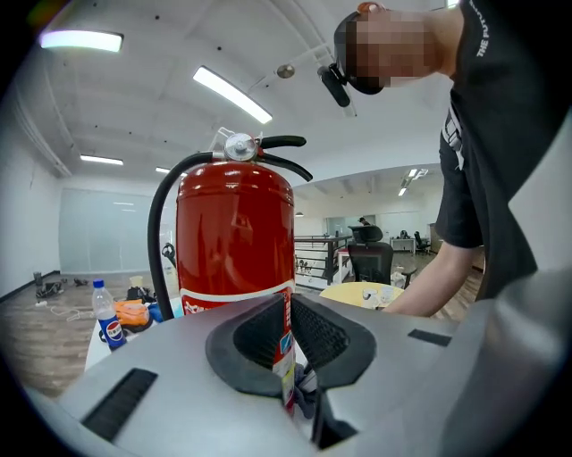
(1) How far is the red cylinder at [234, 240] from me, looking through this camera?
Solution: around 3.6 inches
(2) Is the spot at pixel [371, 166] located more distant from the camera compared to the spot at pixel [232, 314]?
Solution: yes
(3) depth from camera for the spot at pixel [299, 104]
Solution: around 83.1 inches
